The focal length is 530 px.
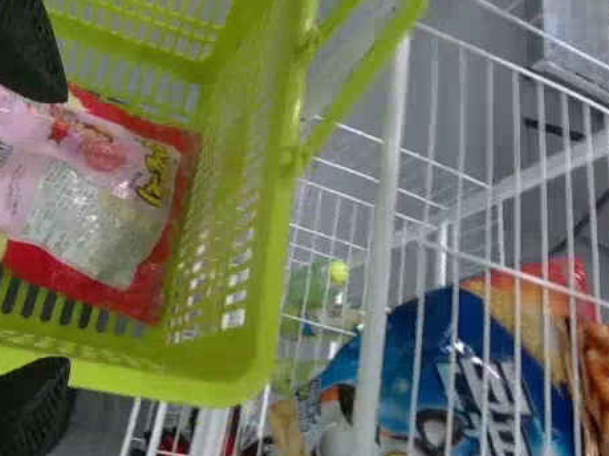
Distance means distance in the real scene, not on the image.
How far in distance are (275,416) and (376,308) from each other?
0.28 m

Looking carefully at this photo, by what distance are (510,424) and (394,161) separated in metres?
0.19

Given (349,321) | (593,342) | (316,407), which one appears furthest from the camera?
(349,321)

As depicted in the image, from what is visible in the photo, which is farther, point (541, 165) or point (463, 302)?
point (541, 165)

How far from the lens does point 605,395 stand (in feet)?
0.98

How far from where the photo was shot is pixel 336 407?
0.45 meters

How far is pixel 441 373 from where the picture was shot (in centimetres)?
37.7

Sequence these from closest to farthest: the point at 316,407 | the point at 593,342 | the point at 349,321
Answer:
the point at 593,342 → the point at 316,407 → the point at 349,321

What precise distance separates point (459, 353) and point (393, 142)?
159 millimetres

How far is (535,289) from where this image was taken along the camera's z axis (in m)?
0.36

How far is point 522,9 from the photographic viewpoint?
7.043 feet

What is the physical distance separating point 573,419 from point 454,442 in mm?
83

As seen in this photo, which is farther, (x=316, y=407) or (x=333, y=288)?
(x=333, y=288)

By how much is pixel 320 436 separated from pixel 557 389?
20.4 cm

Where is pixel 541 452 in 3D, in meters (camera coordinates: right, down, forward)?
(0.148, 0.141, 0.333)

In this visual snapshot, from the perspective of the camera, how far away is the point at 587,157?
0.52 meters

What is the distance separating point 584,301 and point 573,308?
0.01 m

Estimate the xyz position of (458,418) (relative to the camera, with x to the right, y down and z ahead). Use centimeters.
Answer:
(10.7, 13.4, 37.1)

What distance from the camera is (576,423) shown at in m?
0.32

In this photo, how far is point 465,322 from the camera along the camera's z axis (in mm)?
371

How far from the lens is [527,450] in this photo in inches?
13.36

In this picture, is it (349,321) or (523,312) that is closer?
(523,312)

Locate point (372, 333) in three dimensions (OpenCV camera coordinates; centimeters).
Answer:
(3.5, 5.5, 27.2)
